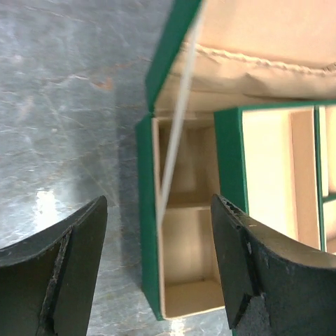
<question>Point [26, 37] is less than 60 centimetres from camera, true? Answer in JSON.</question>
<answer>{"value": true}</answer>
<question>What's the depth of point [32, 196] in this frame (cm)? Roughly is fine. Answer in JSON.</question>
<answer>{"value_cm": 25}</answer>
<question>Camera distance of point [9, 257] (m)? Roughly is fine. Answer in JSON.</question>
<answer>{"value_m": 0.07}</answer>
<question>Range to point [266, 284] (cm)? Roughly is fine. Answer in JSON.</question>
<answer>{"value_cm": 7}</answer>
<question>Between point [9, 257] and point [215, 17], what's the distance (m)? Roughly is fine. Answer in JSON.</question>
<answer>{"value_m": 0.16}</answer>
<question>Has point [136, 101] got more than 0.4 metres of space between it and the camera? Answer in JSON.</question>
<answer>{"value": false}</answer>
